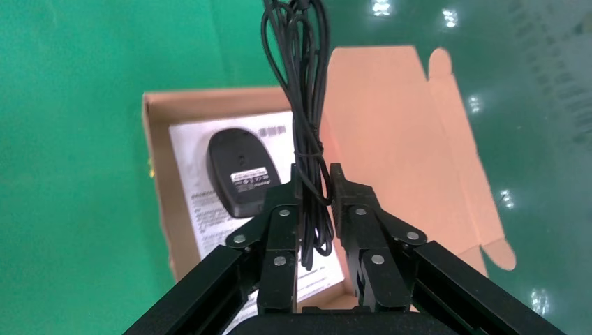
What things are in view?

Gripper, black cable, cardboard box, dark rounded device, printed white paper, green surface

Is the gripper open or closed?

Closed on something

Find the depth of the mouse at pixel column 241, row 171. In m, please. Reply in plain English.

About 0.315m from the camera.

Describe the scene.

A black gripper holds a bundled black cable above an open cardboard box on a shiny green surface. Inside the box are a dark, rounded device with a white label and a sheet of white paper with printing on it. The box's flap is folded out to the right.

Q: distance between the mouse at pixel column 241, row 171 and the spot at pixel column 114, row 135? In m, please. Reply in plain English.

roughly 0.124m

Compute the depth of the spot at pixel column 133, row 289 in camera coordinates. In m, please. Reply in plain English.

I'd estimate 0.262m.

